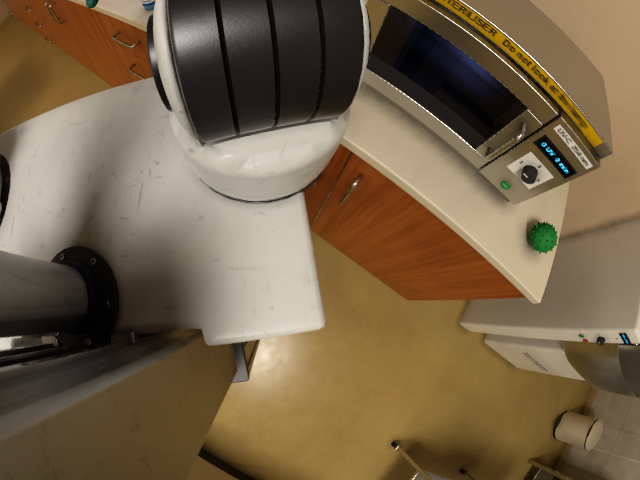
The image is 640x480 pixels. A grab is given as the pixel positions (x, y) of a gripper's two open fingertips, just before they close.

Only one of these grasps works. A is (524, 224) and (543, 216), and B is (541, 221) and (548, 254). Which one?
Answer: B

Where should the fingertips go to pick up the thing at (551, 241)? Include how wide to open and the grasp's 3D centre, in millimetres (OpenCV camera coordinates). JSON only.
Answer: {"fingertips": [[539, 219], [547, 256]], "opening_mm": 88, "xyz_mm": [512, -4, 531]}

